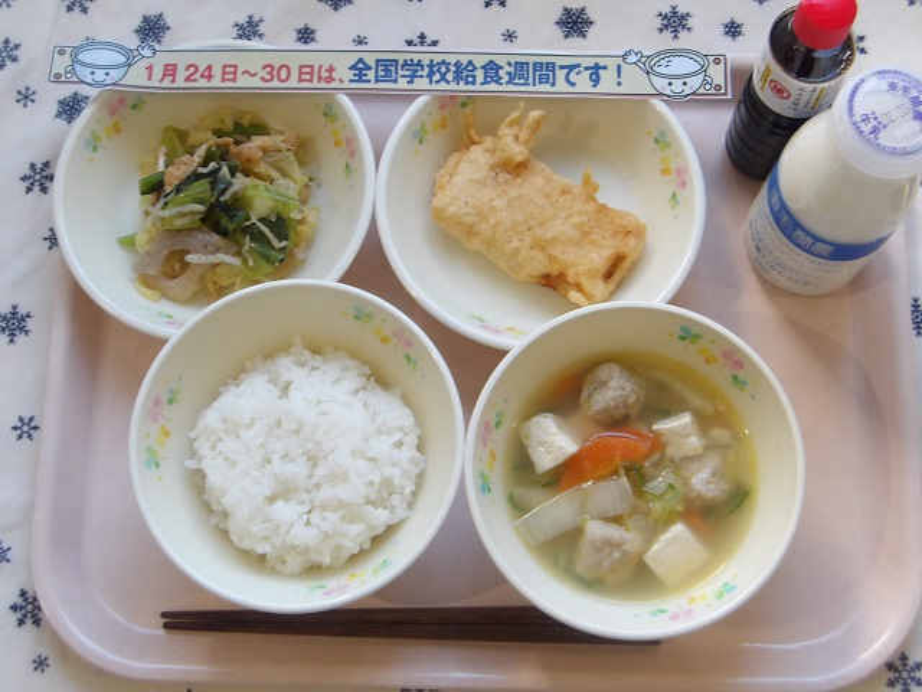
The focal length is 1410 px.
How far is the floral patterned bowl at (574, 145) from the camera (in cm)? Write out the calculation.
Edge pixels: (374, 222), (706, 222)
Physical span: about 14.5 cm
Apparent span = 706 - 374 = 332 px
Distance = focal length * physical span / apparent span = 1410 * 14.5 / 332 = 61.6 cm
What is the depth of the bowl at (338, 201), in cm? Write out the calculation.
Edge pixels: (53, 210), (373, 210)
Physical span: about 14.1 cm
Apparent span = 373 - 53 = 320 px
Distance = focal length * physical span / apparent span = 1410 * 14.1 / 320 = 62.1 cm
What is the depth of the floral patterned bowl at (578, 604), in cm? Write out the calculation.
Edge pixels: (464, 470), (805, 470)
Physical span: about 14.1 cm
Apparent span = 805 - 464 = 341 px
Distance = focal length * physical span / apparent span = 1410 * 14.1 / 341 = 58.3 cm
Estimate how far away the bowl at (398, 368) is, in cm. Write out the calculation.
Edge pixels: (127, 449), (463, 449)
Physical span: about 13.9 cm
Apparent span = 463 - 127 = 336 px
Distance = focal length * physical span / apparent span = 1410 * 13.9 / 336 = 58.3 cm
